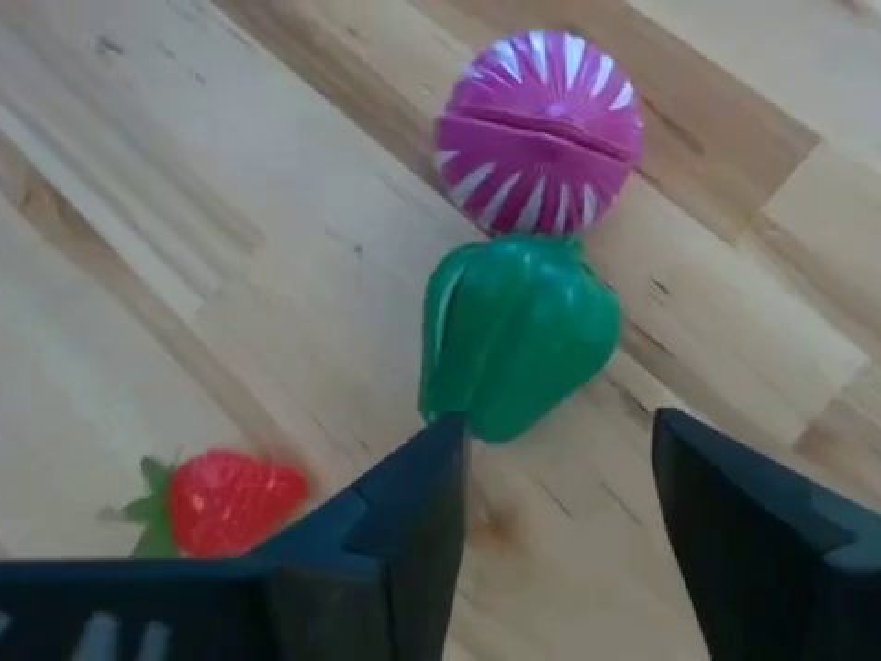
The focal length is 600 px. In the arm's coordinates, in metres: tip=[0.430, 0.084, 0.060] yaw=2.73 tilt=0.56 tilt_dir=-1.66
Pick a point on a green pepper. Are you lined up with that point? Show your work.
Green pepper: at (520, 340)
Going straight down, the gripper lands at: (596, 438)
Error right in the image ≈ -0.015 m
Error up in the image ≈ 0.023 m
Image right, in the arm's axes = (cos(yaw), sin(yaw)) = (cos(2.73), sin(2.73)) = (-0.916, 0.400)
Image up, in the arm's axes = (-sin(yaw), cos(yaw)) = (-0.400, -0.916)
Move = error right * image right + error up * image up = -0.015 * (-0.916, 0.400) + 0.023 * (-0.400, -0.916) = (0.005, -0.027) m
New position = tip + move = (0.430, 0.084) + (0.005, -0.027) = (0.435, 0.057) m
Length of the move = sqrt(0.005^2 + (-0.027)^2) = 0.027 m
Lined up (within 0.02 m)? 0.027 >= 0.02, so no
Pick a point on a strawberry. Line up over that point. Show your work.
Strawberry: at (237, 500)
Going straight down, the gripper lands at: (596, 438)
Error right in the image ≈ -0.096 m
Error up in the image ≈ -0.017 m
Image right, in the arm's axes = (cos(yaw), sin(yaw)) = (cos(2.73), sin(2.73)) = (-0.916, 0.400)
Image up, in the arm's axes = (-sin(yaw), cos(yaw)) = (-0.400, -0.916)
Move = error right * image right + error up * image up = -0.096 * (-0.916, 0.400) + (-0.017) * (-0.400, -0.916) = (0.095, -0.023) m
New position = tip + move = (0.430, 0.084) + (0.095, -0.023) = (0.525, 0.061) m
Length of the move = sqrt(0.095^2 + (-0.023)^2) = 0.098 m
Lined up already (within 0.02 m)? 0.098 >= 0.02, so no
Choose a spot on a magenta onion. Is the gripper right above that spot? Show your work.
Magenta onion: at (538, 134)
Going straight down, the gripper lands at: (596, 438)
Error right in the image ≈ -0.009 m
Error up in the image ≈ 0.071 m
Image right, in the arm's axes = (cos(yaw), sin(yaw)) = (cos(2.73), sin(2.73)) = (-0.916, 0.400)
Image up, in the arm's axes = (-sin(yaw), cos(yaw)) = (-0.400, -0.916)
Move = error right * image right + error up * image up = -0.009 * (-0.916, 0.400) + 0.071 * (-0.400, -0.916) = (-0.020, -0.069) m
New position = tip + move = (0.430, 0.084) + (-0.020, -0.069) = (0.410, 0.015) m
Length of the move = sqrt((-0.020)^2 + (-0.069)^2) = 0.072 m
Lined up (within 0.02 m)? 0.072 >= 0.02, so no
